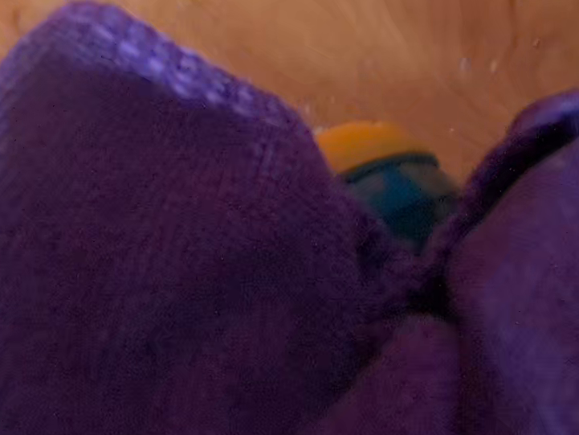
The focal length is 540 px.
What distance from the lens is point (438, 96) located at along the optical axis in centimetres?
17.6

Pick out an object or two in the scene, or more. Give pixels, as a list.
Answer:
- bunched purple cloth [291, 352]

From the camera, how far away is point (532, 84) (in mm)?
169

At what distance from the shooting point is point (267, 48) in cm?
19.4

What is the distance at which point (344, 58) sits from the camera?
7.31 inches

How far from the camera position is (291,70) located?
0.191 metres

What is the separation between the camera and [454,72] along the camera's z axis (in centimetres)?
17.5

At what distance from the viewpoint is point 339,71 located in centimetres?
18.6
